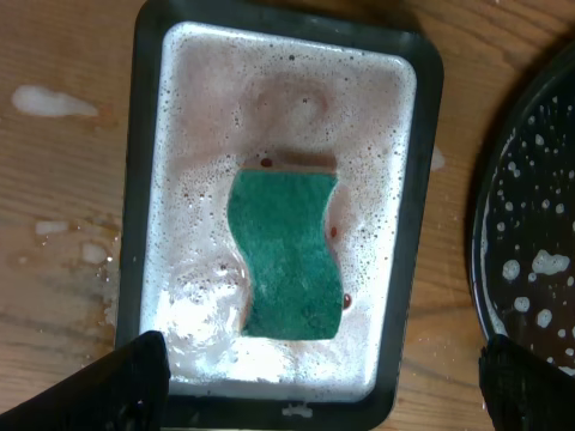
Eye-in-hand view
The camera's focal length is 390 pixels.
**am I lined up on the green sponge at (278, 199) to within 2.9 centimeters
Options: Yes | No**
No

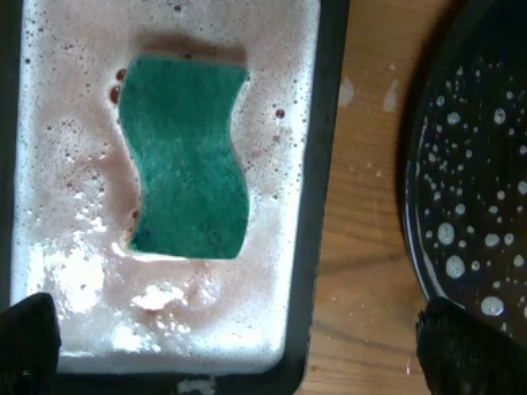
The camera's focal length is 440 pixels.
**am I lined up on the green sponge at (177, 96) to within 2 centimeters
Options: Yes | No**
No

